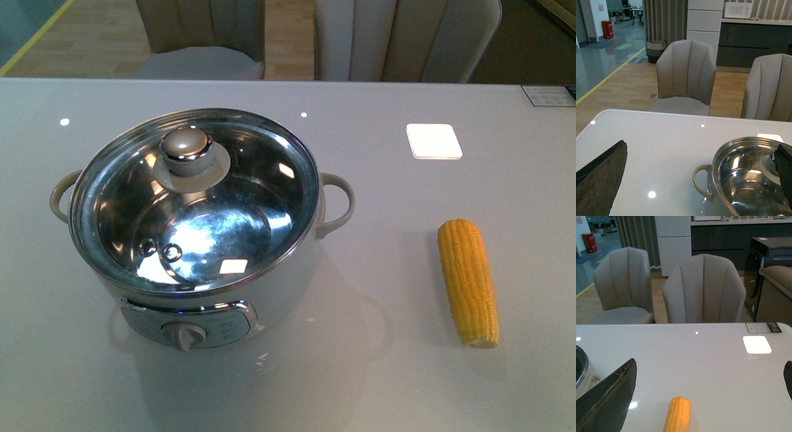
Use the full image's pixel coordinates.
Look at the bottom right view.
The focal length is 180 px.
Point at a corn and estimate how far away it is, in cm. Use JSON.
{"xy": [677, 414], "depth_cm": 37.9}
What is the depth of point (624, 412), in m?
0.087
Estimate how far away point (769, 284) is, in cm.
165.9
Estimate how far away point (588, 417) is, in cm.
6.2
